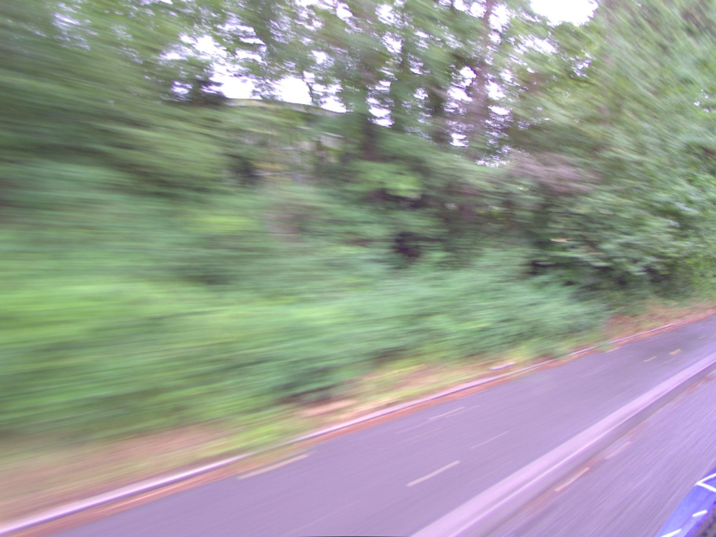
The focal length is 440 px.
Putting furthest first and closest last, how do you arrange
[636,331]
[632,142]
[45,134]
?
[636,331], [632,142], [45,134]

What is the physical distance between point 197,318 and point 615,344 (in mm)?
6573

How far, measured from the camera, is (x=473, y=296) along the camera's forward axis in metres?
6.39

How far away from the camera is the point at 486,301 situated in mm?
6067

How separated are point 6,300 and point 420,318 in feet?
13.9

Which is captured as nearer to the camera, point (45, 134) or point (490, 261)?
point (45, 134)

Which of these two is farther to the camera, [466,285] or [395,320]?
[466,285]

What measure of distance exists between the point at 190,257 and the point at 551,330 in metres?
4.97

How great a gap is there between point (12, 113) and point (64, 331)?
264cm

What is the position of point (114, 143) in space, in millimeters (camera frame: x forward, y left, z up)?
(4370, 2410, 1193)

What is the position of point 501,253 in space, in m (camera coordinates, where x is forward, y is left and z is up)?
(7.20, -2.32, 0.24)

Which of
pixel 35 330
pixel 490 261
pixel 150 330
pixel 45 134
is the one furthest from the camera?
pixel 490 261

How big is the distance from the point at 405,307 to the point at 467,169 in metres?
2.69

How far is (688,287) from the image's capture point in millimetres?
12995

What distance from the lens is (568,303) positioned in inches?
268

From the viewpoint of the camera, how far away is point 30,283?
119 inches

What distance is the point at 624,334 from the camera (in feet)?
26.7

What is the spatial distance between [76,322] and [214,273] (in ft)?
5.33

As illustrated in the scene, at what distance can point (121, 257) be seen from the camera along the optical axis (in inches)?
157

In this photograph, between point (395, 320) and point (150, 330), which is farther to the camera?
point (395, 320)

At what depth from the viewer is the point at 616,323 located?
8.92 m

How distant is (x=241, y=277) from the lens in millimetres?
4941

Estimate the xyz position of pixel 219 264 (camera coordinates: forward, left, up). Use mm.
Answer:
(5120, 1596, 41)
